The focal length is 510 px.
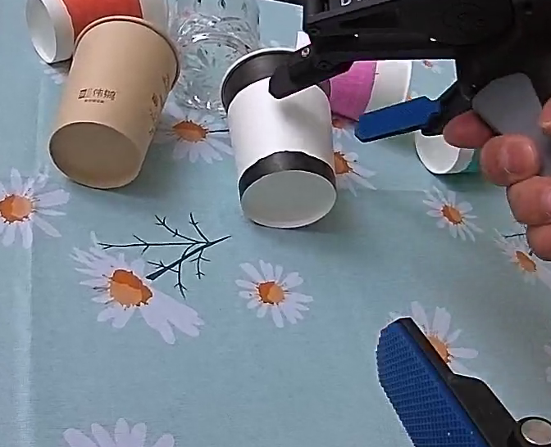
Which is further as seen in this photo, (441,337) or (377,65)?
(377,65)

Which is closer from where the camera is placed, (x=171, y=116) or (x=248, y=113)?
(x=248, y=113)

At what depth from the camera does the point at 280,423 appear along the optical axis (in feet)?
0.725

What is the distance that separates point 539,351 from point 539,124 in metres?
0.209

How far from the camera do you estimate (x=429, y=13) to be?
6.94 inches

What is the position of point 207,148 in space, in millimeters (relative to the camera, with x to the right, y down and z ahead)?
(-44, -50, 331)

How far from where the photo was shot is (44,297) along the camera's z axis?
218 mm

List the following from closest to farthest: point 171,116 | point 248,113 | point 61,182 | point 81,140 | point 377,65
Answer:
1. point 81,140
2. point 61,182
3. point 248,113
4. point 171,116
5. point 377,65

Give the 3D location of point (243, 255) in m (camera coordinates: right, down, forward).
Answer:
(-0.017, 0.018, 0.281)

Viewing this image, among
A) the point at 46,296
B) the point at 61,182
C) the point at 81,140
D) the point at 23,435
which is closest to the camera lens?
the point at 23,435

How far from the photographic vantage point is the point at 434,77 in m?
0.548

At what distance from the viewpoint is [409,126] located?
0.286 meters

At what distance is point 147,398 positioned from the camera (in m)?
0.206

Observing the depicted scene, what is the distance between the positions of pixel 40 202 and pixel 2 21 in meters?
0.209

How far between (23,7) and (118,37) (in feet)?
0.601

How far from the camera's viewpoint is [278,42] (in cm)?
46.9

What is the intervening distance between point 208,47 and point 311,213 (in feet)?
0.430

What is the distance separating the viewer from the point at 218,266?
27.0 cm

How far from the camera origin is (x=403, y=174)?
1.284 ft

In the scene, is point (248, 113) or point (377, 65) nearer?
point (248, 113)

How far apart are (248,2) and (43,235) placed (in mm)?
232

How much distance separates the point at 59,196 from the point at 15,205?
2.6cm

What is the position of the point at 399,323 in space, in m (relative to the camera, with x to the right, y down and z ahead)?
(0.029, 0.023, 0.114)
